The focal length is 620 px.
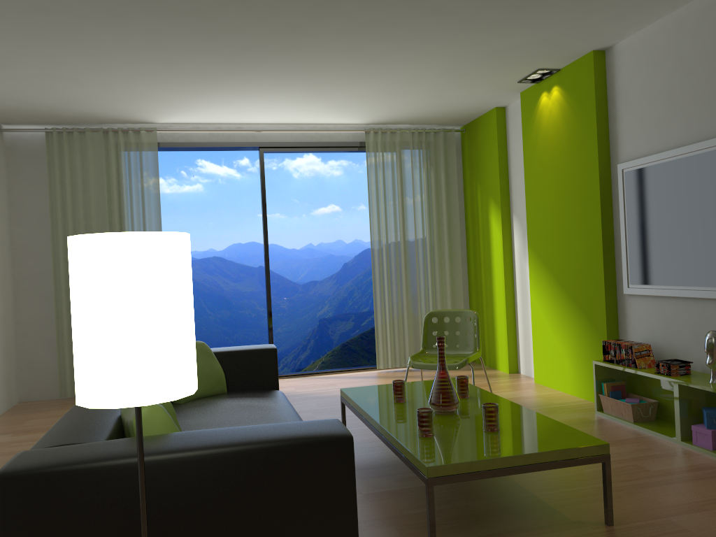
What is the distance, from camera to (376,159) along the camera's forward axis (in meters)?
6.64

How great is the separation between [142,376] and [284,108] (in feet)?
15.3

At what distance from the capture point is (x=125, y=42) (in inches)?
155

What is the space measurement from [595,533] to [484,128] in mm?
4603

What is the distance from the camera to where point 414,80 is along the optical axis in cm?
507

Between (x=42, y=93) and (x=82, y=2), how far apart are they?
6.17 feet

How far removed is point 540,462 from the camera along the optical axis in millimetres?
2521

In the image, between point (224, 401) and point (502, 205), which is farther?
point (502, 205)

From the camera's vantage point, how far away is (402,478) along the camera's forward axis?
329 cm

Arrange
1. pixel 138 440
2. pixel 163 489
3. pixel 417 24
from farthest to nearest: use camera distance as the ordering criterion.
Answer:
pixel 417 24
pixel 163 489
pixel 138 440

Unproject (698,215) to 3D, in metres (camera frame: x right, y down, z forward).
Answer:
(2.05, -0.32, 3.74)

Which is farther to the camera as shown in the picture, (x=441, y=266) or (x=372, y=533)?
(x=441, y=266)

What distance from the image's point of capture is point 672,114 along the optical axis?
3.94m

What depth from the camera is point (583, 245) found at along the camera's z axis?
4788mm

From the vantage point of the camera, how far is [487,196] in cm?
639

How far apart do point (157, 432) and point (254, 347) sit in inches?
85.2

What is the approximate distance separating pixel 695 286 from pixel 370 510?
2.43m

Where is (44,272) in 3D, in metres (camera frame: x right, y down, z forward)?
(-3.03, 0.04, 5.98)

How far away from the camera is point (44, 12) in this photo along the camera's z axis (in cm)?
345

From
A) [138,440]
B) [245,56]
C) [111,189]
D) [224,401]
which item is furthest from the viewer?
[111,189]

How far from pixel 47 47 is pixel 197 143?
93.2 inches

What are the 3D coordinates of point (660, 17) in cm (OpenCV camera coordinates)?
(194, -161, 398)
